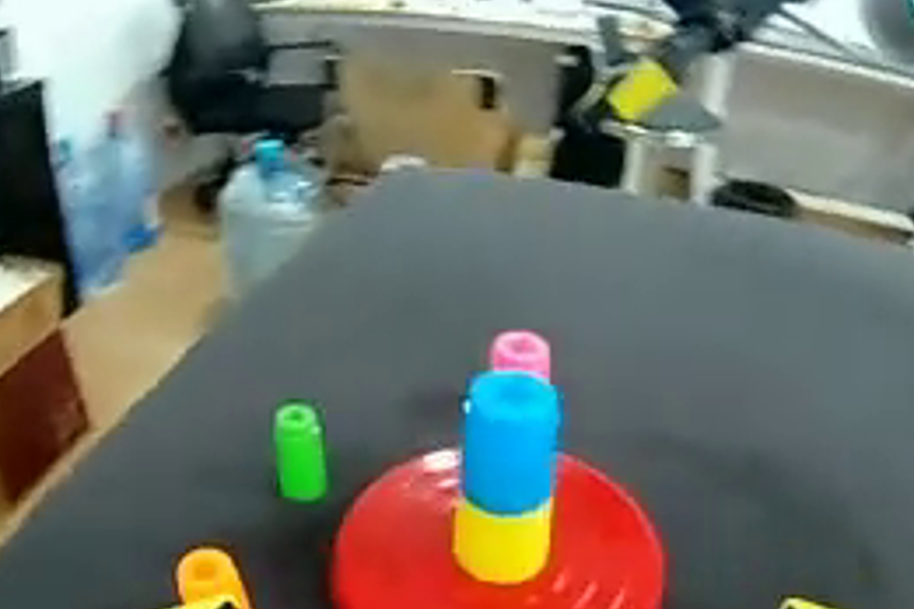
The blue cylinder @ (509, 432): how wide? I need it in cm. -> That'd be about 3.9 cm.
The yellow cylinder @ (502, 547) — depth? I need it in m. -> Maybe 0.337 m.
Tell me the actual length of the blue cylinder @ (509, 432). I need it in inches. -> It measures roughly 2.6 in.
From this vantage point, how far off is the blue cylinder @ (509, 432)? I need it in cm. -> Looks like 30.7 cm.
